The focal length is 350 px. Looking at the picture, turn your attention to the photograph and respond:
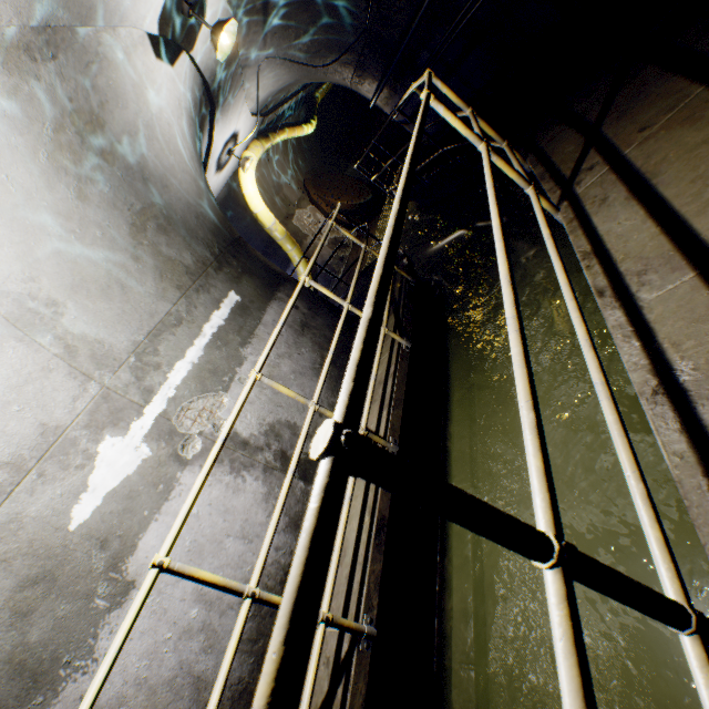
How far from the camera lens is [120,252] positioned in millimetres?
3629

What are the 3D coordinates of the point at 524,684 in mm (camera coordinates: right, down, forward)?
(1023, 1983, 2133)

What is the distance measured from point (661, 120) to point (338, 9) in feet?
19.5

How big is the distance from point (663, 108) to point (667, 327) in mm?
1673

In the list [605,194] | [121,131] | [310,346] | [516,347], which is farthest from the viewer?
[310,346]

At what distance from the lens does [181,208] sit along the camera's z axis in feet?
14.8

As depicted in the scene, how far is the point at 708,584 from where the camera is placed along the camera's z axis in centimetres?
170

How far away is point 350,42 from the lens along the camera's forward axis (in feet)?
21.2

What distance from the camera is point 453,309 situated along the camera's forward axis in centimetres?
508

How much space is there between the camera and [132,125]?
3.83 m

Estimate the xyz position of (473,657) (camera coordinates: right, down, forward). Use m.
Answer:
(0.79, 2.00, 2.35)

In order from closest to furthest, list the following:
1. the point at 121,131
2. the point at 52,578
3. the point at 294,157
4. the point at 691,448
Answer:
1. the point at 691,448
2. the point at 52,578
3. the point at 121,131
4. the point at 294,157

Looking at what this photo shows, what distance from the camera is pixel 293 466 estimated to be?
2381 mm

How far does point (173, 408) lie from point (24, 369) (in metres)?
1.15

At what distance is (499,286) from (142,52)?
482 cm

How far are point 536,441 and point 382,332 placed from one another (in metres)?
2.85

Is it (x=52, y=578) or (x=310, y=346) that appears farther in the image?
(x=310, y=346)

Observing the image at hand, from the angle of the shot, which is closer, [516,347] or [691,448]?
[516,347]

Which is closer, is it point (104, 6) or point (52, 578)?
point (52, 578)

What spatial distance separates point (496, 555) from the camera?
2713mm

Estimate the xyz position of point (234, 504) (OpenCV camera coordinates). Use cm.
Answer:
(-115, 143, 338)

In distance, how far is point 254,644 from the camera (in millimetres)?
2934

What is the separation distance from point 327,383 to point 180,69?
4.47 m
